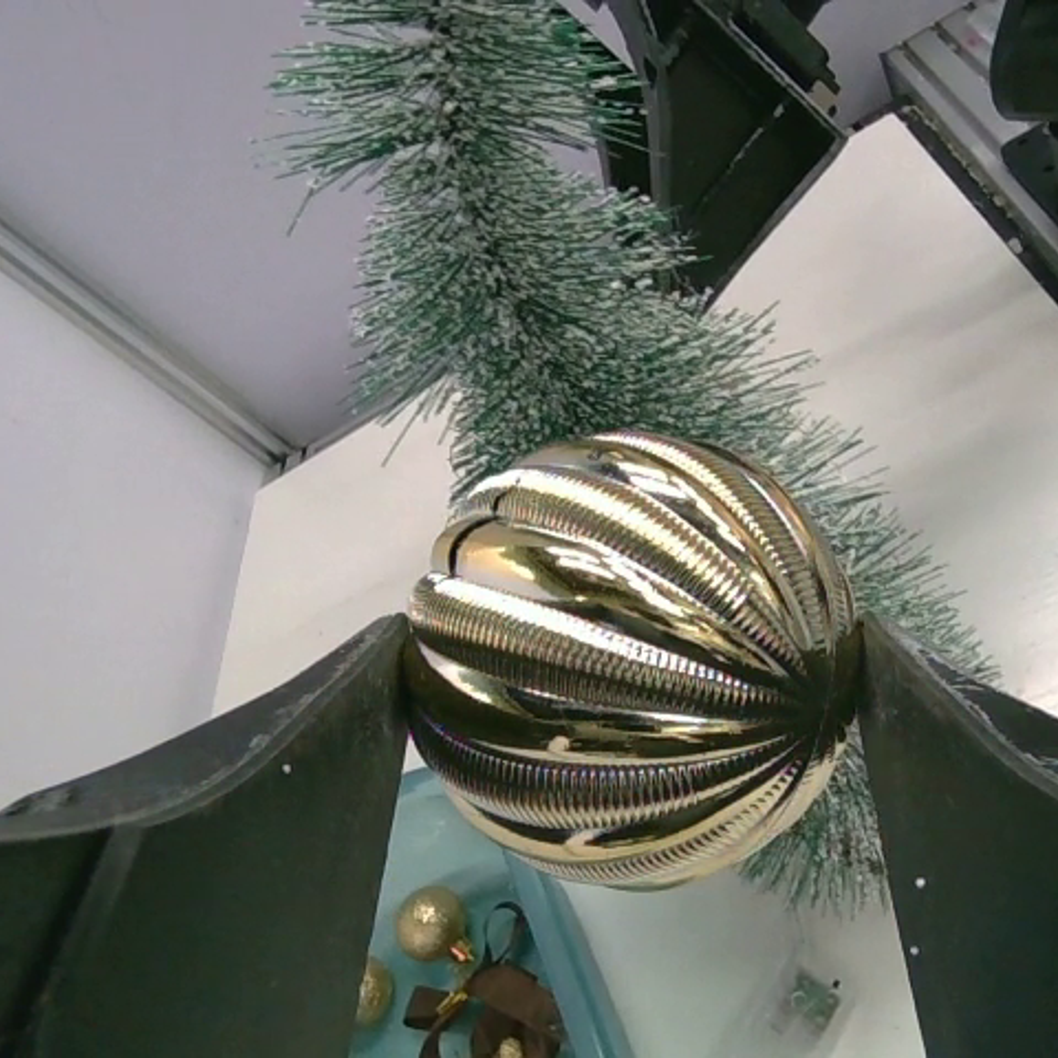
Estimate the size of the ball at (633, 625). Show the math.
True size: about 7.2 cm
Edges: (633, 433), (633, 887)
Size in the image = 887 - 433 = 454 px
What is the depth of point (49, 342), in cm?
75.1
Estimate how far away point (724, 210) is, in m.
0.289
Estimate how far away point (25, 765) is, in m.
0.577
